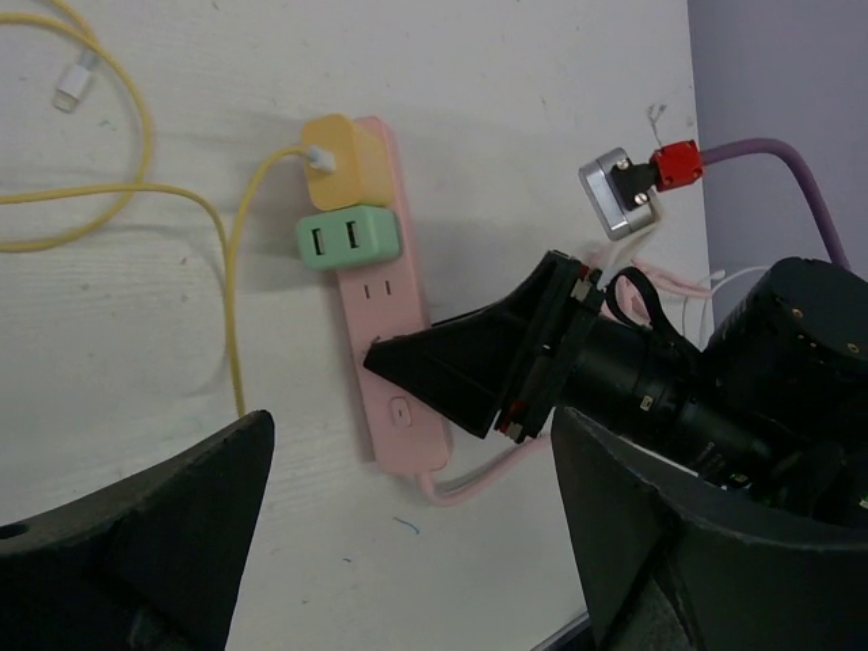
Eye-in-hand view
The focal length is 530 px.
**If the goal is to move the gripper toward the yellow plug, is the correct sideways direction left or right?
[a] right [b] left**
[b]

**Sideways direction to move the gripper away from the pink socket strip?
[a] right [b] left**
[a]

**is the pink socket strip down or up from the yellow plug in the photo? pick one
[a] up [b] down**
[b]

